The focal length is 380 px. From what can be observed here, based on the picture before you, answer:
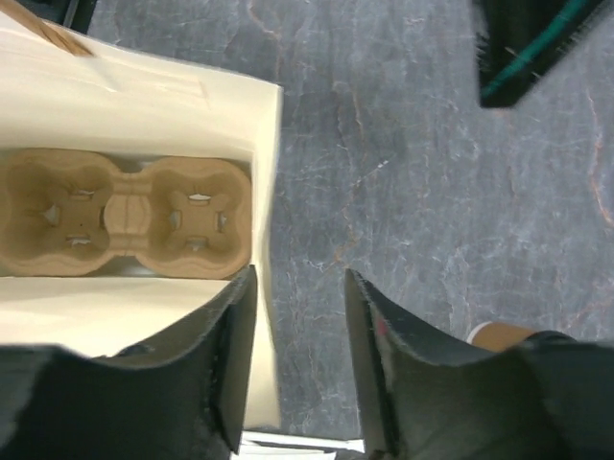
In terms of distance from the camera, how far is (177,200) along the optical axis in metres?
0.359

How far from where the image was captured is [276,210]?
0.390m

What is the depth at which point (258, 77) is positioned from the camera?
383mm

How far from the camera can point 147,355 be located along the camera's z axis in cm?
7.4

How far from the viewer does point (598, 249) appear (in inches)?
18.55

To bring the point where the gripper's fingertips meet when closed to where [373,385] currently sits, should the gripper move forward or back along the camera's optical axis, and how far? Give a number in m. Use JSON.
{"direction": "back", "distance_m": 0.044}

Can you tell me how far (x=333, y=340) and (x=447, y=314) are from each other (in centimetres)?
13.8

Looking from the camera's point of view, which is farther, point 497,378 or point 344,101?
point 344,101

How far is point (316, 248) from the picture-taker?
0.400 m

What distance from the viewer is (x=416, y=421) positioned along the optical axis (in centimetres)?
6.6

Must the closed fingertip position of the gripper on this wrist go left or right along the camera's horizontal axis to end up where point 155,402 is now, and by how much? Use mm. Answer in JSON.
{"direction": "left", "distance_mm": 20}

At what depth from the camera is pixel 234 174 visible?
333 millimetres

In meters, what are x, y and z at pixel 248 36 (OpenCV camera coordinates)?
(-0.058, -0.198, 0.380)

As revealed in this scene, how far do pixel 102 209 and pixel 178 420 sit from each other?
0.336 m

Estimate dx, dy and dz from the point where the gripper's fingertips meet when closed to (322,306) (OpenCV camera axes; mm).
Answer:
(21, 60, 254)

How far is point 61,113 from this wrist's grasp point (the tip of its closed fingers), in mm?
168

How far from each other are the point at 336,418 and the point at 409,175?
28.0cm

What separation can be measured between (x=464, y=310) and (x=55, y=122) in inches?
16.89

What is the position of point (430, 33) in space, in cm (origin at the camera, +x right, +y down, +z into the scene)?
(14.1, -22.3, 41.9)

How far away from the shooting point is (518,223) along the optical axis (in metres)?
0.447

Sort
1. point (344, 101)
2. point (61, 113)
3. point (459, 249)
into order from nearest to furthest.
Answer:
1. point (61, 113)
2. point (344, 101)
3. point (459, 249)

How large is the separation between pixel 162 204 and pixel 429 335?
30.4 centimetres

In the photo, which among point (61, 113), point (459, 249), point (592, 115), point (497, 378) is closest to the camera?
point (497, 378)

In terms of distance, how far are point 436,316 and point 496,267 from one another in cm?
9.5

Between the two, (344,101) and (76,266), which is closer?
(76,266)

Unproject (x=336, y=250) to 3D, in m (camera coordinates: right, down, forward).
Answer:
(0.033, 0.021, 0.404)

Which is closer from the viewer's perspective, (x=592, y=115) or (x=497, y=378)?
(x=497, y=378)
